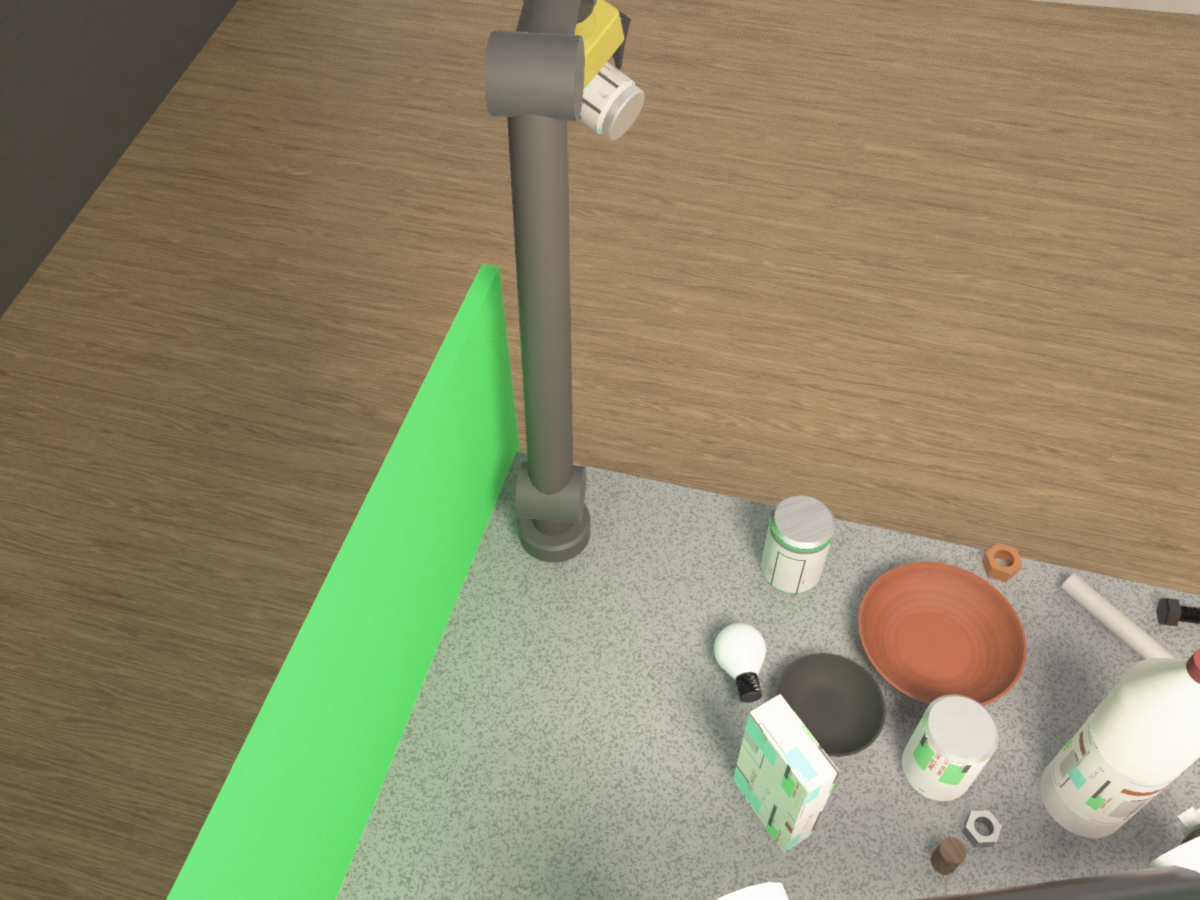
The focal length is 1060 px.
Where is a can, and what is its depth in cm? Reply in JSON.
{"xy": [797, 543], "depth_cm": 119.9}
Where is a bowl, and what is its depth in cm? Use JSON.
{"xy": [834, 702], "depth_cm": 119.3}
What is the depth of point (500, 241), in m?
3.008
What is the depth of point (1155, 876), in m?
0.760
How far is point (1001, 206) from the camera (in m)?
3.081
